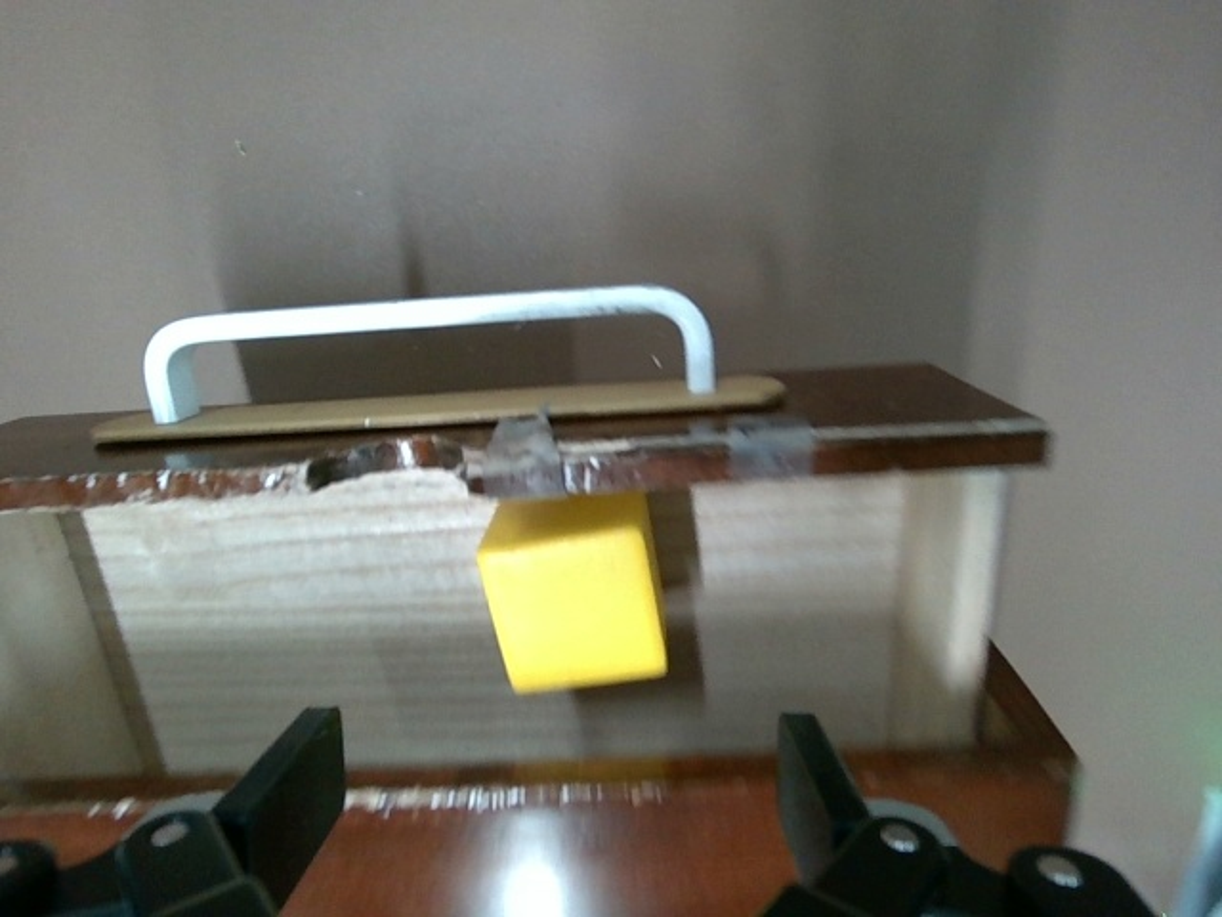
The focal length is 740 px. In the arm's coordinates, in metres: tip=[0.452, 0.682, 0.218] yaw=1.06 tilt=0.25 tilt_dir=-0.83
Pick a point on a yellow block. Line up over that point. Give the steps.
Yellow block: at (566, 564)
Going straight down, the gripper lands at: (591, 601)
Error right in the picture ≈ -0.007 m
Error up in the picture ≈ 0.012 m
Picture right, in the arm's axes = (cos(yaw), sin(yaw)) = (cos(1.06), sin(1.06)) = (0.489, 0.872)
Picture up, in the arm's axes = (-sin(yaw), cos(yaw)) = (-0.872, 0.489)
Move = error right × picture right + error up × picture up = -0.007 × (0.489, 0.872) + 0.012 × (-0.872, 0.489) = (-0.014, 0.000) m
Target = tip + move = (0.452, 0.682) + (-0.014, 0.000) = (0.438, 0.682) m
Distance to move = √((-0.014)² + 0.000²) = 0.014 m
Lined up before the move (within 0.02 m)? 0.014 < 0.02, so yes
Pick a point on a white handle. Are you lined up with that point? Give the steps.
White handle: at (167, 354)
Going straight down, the gripper lands at: (591, 601)
Error right in the picture ≈ -0.125 m
Error up in the picture ≈ 0.069 m
Picture right, in the arm's axes = (cos(yaw), sin(yaw)) = (cos(1.06), sin(1.06)) = (0.489, 0.872)
Picture up, in the arm's axes = (-sin(yaw), cos(yaw)) = (-0.872, 0.489)
Move = error right × picture right + error up × picture up = -0.125 × (0.489, 0.872) + 0.069 × (-0.872, 0.489) = (-0.121, -0.075) m
Target = tip + move = (0.452, 0.682) + (-0.121, -0.075) = (0.331, 0.607) m
Distance to move = √((-0.121)² + (-0.075)²) = 0.142 m
Lined up (within 0.02 m)? 0.142 ≥ 0.02, so no
